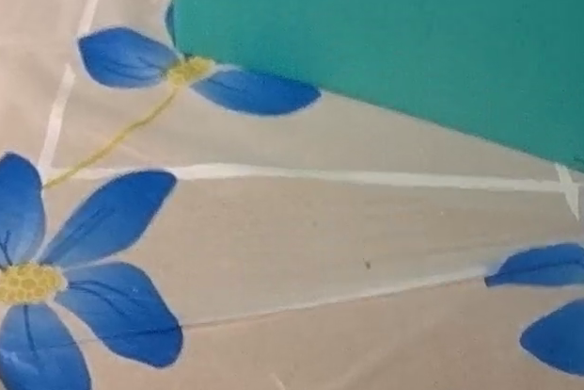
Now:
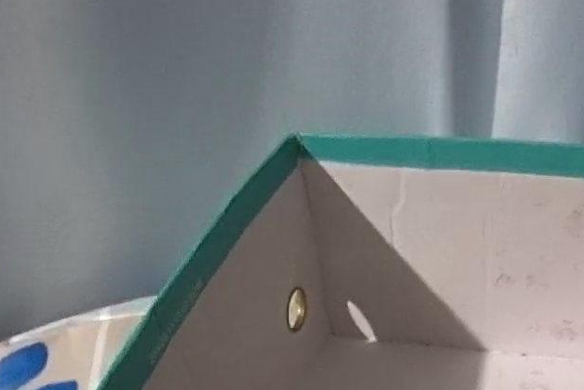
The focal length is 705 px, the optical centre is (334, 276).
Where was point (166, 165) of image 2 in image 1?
out of view
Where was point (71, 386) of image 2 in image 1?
out of view
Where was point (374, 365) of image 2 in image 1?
out of view
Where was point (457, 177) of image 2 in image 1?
out of view
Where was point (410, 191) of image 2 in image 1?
out of view
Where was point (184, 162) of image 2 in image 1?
out of view
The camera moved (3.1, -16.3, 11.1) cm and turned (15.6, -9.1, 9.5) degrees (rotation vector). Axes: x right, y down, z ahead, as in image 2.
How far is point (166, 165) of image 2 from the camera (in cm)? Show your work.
Match in image 1: out of view, so can't triangulate
Depth: about 35.5 cm
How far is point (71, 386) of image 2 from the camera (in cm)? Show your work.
Match in image 1: out of view, so can't triangulate
Depth: about 33.2 cm
